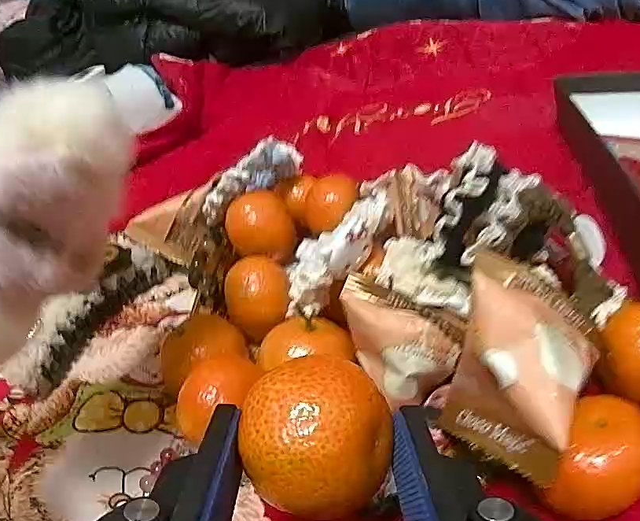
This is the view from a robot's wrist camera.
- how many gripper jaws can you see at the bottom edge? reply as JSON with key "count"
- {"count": 2}
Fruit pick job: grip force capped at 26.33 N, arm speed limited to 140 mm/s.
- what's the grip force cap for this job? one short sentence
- The grip force is capped at 26.33 N.
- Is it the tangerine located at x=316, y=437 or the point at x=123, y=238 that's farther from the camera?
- The point at x=123, y=238
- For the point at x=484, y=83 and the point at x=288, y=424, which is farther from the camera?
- The point at x=484, y=83
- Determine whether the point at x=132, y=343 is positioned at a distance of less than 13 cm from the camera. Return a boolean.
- False
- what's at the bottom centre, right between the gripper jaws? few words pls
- A tangerine or small orange
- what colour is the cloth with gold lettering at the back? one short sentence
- The cloth is red.
